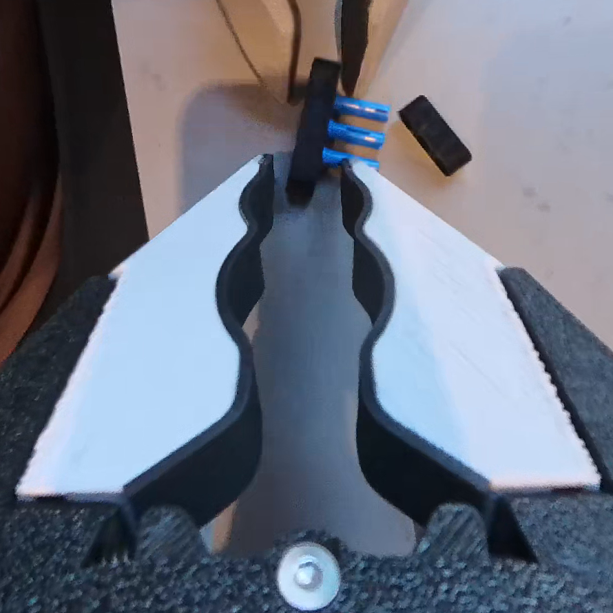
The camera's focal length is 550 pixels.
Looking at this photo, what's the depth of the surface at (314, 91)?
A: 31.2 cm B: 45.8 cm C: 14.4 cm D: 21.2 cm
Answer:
C
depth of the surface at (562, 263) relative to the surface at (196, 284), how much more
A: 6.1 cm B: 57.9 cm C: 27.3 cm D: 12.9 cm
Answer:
A
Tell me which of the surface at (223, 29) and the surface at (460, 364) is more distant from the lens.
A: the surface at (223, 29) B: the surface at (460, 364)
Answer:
A
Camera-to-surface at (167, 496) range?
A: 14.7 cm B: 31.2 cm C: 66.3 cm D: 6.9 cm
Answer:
D
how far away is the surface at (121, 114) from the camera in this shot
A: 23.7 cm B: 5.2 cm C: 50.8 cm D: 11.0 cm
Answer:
A
